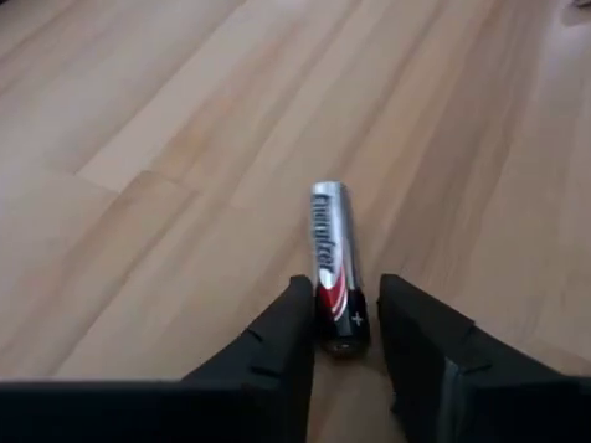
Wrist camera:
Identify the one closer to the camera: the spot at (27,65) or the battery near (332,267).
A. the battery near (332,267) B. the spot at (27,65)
A
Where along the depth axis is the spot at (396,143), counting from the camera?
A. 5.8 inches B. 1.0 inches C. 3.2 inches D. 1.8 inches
A
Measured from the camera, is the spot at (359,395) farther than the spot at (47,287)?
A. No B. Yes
A
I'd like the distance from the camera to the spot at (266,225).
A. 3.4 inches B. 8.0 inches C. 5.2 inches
C
